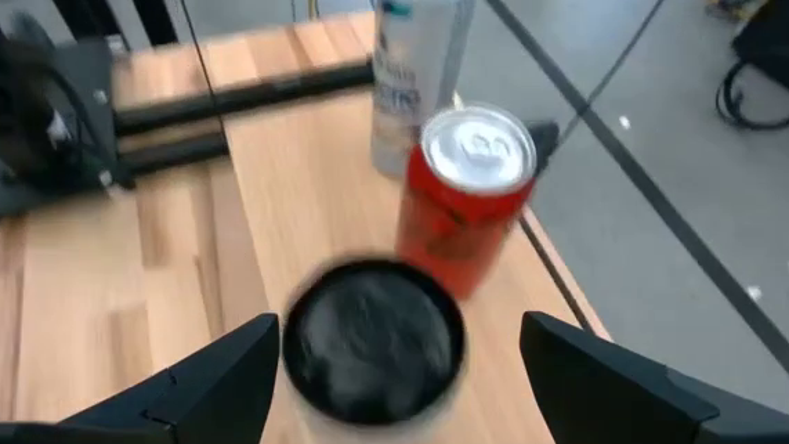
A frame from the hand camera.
(1) Should the end effector go left or right so it's aligned with the can at (471, 159)? Reply in plain English.
Solution: Measured against the claw, the can at (471, 159) lies right.
(2) How far ahead of the fingertips is the can at (471, 159), measured along the gripper's pointing direction in m? Reply in plain English.
Solution: Along where the gripper points, the separation between its tips and the can at (471, 159) is 0.119 metres.
(3) image from the wrist: is it up or down to get on the can at (471, 159)
Reply in plain English.
Solution: To aim directly at the can at (471, 159), the end effector must shift, in its own camera frame, up.
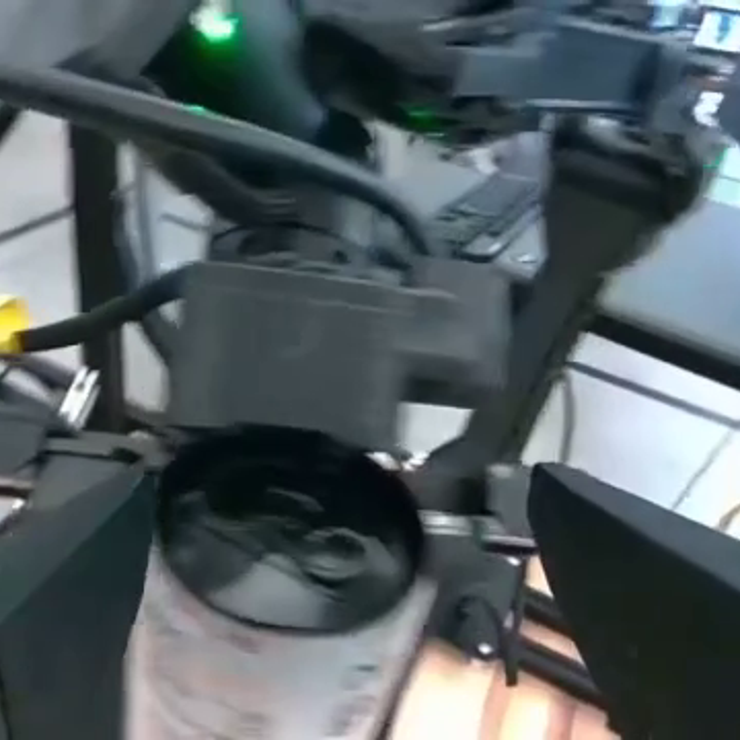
(4) Should the end effector go left or right so it's aligned with the can? Reply in plain English.
Solution: Measured against the claw, the can lies left.
(5) image from the wrist: is it up or down to get on the can
Reply in plain English.
Solution: To aim directly at the can, the end effector must shift, in its own camera frame, down.
